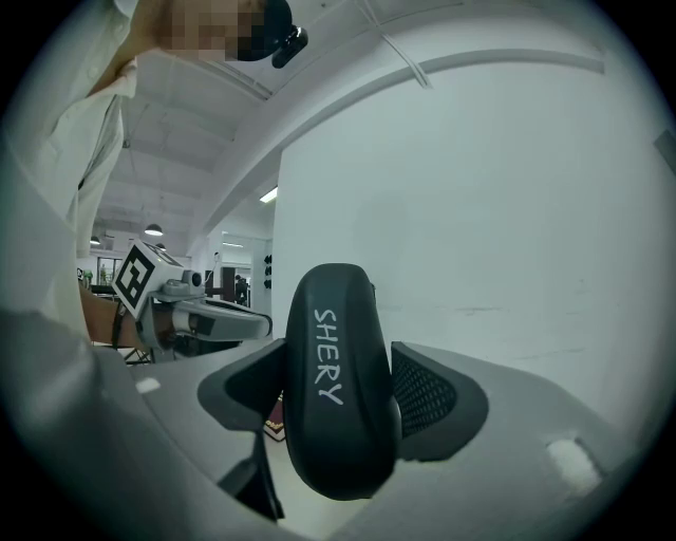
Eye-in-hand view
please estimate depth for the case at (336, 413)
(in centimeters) Around 5.9 centimeters.
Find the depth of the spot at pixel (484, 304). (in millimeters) Around 345 millimeters.
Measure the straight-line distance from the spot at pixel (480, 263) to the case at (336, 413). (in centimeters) Around 50.4 centimeters.
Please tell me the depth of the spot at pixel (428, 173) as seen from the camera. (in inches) Around 17.7 inches.
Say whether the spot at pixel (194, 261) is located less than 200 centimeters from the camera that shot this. No.
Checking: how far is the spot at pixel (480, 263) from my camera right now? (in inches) Around 14.2 inches.
